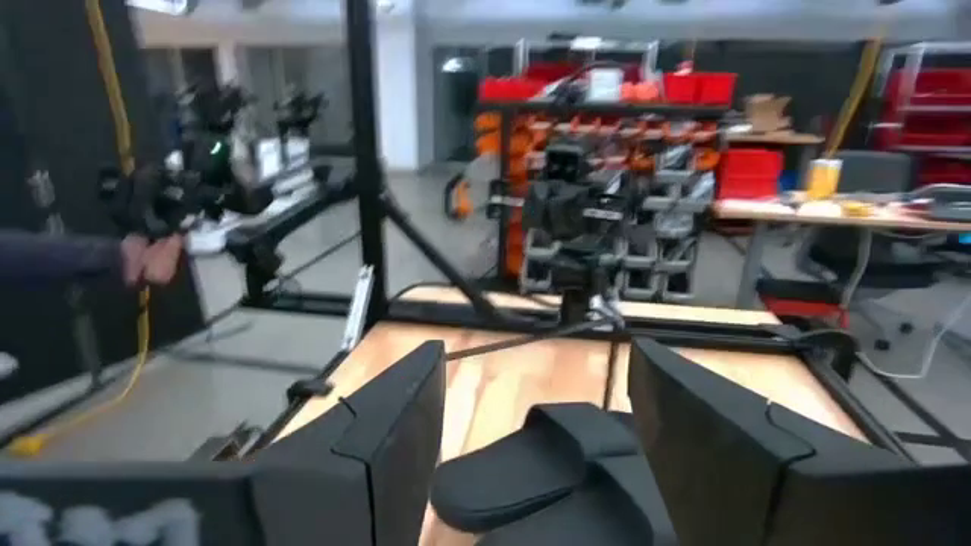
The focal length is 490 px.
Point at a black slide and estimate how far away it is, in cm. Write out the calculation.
Position in the image: (496, 484)
Opposite edges: (439, 516), (610, 415)
Apparent size = sqrt((610 - 439)^2 + (516 - 415)^2) = 199 px
Actual size ≈ 18.6 cm
Depth = focal length * actual size / apparent size = 490 * 18.6 / 199 = 45.8 cm
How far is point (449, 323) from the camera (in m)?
0.87
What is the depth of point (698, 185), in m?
2.19
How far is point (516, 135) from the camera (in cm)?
253.9
